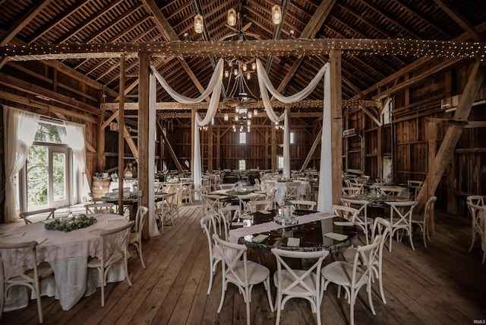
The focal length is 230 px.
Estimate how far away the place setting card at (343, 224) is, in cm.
299.1
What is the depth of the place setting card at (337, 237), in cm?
252.7
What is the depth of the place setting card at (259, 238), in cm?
245.7
